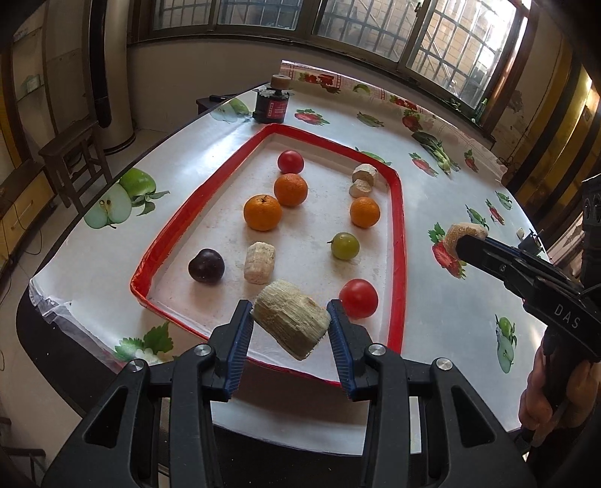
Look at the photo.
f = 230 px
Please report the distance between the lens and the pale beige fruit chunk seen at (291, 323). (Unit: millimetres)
I'd say 103 millimetres.

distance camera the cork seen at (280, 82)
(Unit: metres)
Estimated at 0.314 metres.

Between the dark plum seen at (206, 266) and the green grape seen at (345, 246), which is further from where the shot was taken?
The green grape.

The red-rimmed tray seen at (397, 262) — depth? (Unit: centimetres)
I'd estimate 21.1 centimetres.

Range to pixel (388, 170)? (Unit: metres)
Maybe 0.308 metres.

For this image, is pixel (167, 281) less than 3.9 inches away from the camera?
No.

